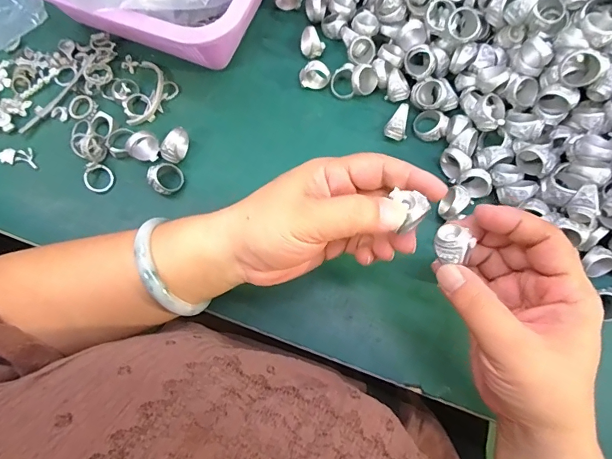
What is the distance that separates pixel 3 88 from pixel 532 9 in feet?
1.483

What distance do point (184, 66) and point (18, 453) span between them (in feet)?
1.078

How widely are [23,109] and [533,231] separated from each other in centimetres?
41.7

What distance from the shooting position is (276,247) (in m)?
0.225

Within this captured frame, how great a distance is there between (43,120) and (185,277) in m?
0.236

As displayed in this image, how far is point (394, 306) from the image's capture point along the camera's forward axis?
12.68 inches

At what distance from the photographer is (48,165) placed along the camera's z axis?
354mm

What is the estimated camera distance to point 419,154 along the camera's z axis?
1.157ft

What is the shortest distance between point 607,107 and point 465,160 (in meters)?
0.105

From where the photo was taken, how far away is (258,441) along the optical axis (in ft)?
0.619

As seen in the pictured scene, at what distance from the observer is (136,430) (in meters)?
0.172

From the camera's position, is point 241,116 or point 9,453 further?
point 241,116

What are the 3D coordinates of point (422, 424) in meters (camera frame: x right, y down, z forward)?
(0.100, 0.169, 0.354)

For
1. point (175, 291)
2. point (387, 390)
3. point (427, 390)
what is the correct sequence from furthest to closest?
point (387, 390)
point (427, 390)
point (175, 291)

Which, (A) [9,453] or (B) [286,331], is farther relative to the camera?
(B) [286,331]

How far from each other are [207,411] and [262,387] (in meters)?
0.038

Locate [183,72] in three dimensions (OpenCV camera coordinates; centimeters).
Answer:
(-11.4, -14.6, 38.2)

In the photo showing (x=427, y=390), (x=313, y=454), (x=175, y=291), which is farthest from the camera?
(x=427, y=390)

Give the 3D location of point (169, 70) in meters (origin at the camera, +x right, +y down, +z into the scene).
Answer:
(-0.127, -0.148, 0.380)

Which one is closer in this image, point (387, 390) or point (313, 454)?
point (313, 454)

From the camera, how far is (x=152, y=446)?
0.169m

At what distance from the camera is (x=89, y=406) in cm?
17.7

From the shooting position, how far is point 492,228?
0.232 metres
